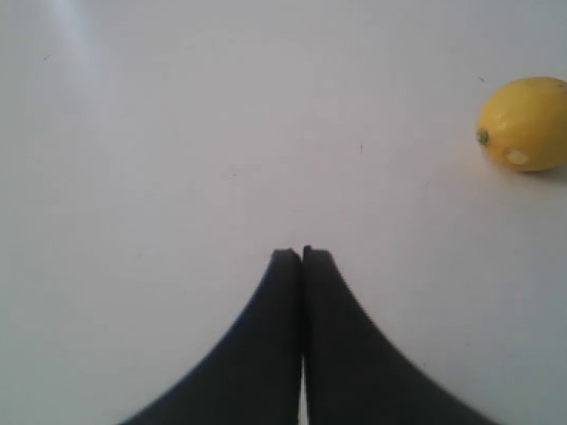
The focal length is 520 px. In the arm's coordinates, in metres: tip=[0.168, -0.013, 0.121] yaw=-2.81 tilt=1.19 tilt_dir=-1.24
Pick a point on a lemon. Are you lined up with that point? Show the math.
Lemon: at (534, 123)
Going straight down, the gripper lands: below the picture
Error right in the picture ≈ 0.131 m
Error up in the picture ≈ 0.155 m
Picture right, in the arm's axes = (cos(yaw), sin(yaw)) = (cos(-2.81), sin(-2.81)) = (-0.946, -0.326)
Picture up, in the arm's axes = (-sin(yaw), cos(yaw)) = (0.326, -0.946)
Move = error right · picture right + error up · picture up = 0.131 · (-0.946, -0.326) + 0.155 · (0.326, -0.946) = (-0.073, -0.189) m
New position = tip + move = (0.168, -0.013) + (-0.073, -0.189) = (0.095, -0.202) m
Distance to move = √((-0.073)² + (-0.189)²) = 0.203 m
Lined up (within 0.02 m)? 0.203 ≥ 0.02, so no
